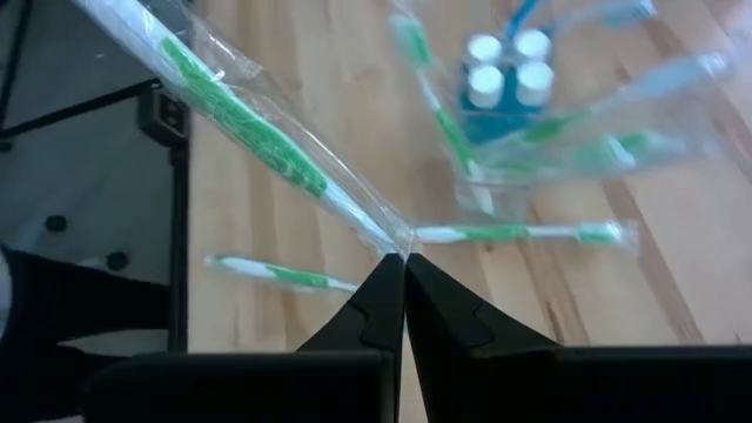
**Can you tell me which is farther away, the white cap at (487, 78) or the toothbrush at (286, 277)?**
The toothbrush lies farther out.

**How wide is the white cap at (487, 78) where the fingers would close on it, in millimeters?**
Probably around 23 mm.

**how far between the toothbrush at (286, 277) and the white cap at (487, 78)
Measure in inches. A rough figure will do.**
approx 9 in

